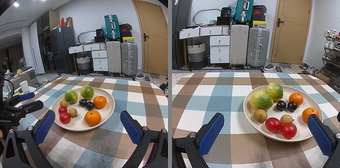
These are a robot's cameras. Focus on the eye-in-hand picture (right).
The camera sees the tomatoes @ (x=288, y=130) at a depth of 0.6 feet.
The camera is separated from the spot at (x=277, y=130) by 0.7 feet.
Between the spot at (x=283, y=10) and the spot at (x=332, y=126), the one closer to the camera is the spot at (x=332, y=126).
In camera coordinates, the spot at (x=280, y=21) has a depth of 7.0 feet.
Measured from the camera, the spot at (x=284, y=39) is 7.8 feet away.
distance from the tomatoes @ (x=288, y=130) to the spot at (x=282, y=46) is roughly 8.6 feet
